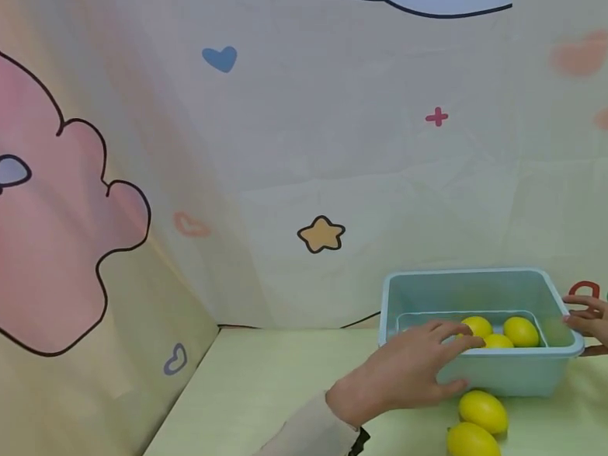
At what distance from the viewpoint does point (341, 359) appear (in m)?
0.760

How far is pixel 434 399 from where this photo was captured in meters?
0.410

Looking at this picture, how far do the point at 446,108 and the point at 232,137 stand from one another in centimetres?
35.2

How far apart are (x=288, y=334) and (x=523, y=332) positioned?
0.463m

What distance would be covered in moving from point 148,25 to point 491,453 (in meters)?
0.822

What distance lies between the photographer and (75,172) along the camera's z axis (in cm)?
63.2

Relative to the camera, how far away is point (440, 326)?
1.467ft

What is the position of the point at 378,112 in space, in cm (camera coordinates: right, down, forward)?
(12.0, -20.5, 62.6)

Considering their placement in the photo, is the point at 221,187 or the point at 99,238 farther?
the point at 221,187

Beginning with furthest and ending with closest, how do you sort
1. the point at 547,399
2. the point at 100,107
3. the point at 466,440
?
1. the point at 100,107
2. the point at 547,399
3. the point at 466,440

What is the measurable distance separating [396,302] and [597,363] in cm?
36.2

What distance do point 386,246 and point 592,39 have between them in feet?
1.562

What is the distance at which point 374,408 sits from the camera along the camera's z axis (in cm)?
39.2

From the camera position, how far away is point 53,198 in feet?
1.993

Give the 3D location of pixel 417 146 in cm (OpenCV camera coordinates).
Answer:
(18.6, -14.9, 63.5)

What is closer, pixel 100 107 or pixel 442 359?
pixel 442 359

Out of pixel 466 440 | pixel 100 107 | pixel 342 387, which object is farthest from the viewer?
pixel 100 107

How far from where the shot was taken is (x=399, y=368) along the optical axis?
404mm

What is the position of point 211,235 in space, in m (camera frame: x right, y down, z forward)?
(-0.168, 0.016, 0.782)

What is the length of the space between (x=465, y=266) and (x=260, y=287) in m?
0.402

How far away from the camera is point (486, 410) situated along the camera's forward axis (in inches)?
21.39

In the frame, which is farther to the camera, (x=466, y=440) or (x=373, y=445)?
(x=373, y=445)

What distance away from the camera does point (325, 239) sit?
74.1cm
